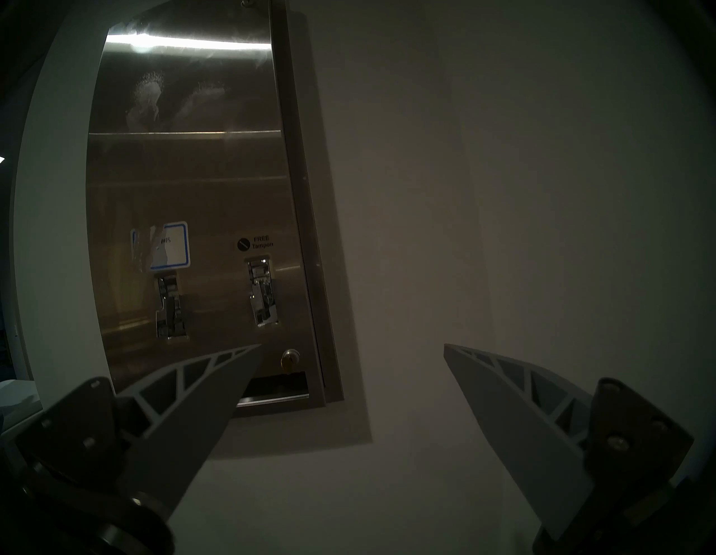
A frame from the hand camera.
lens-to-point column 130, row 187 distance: 32.4 cm
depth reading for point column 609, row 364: 41.0 cm
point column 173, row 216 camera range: 32.8 cm
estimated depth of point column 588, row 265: 40.7 cm
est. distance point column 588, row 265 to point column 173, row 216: 63.6 cm
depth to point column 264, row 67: 32.9 cm
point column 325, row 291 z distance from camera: 37.4 cm
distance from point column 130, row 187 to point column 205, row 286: 17.5 cm
